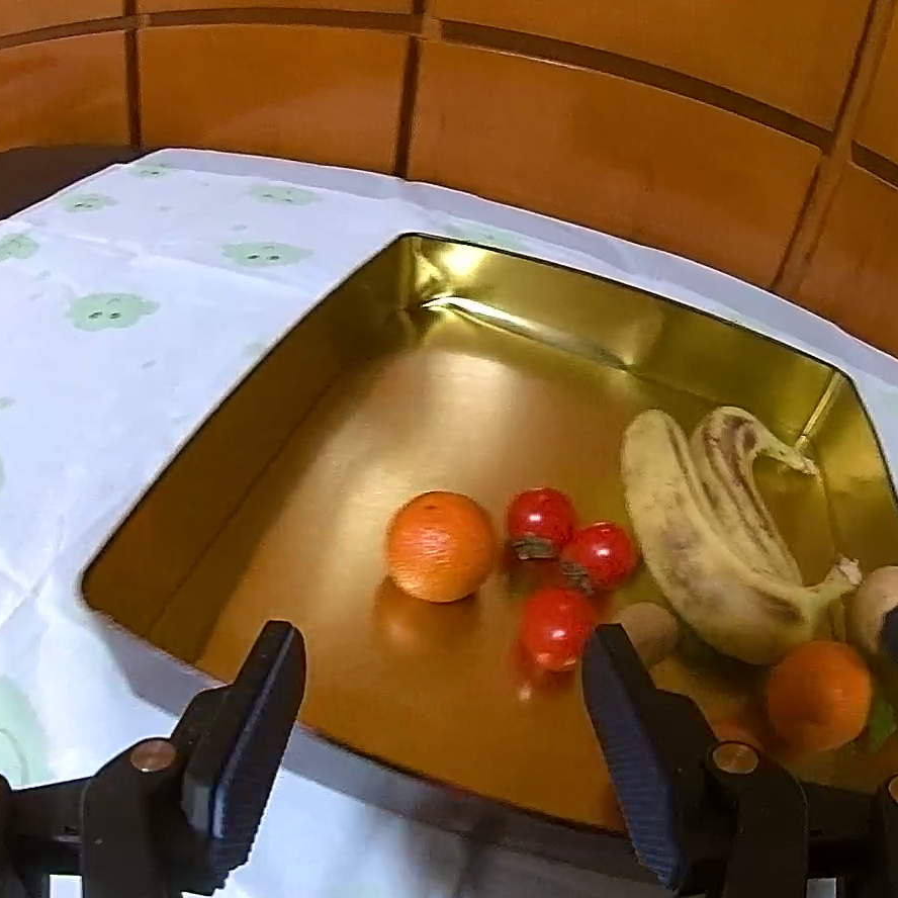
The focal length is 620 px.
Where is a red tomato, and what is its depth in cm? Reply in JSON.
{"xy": [555, 625], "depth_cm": 20.1}
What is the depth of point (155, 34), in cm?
54.2
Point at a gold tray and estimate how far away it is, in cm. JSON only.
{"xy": [487, 374], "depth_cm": 33.4}
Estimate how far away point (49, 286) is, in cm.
36.8
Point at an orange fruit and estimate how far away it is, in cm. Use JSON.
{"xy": [443, 548], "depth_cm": 20.7}
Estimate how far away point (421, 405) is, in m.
0.309
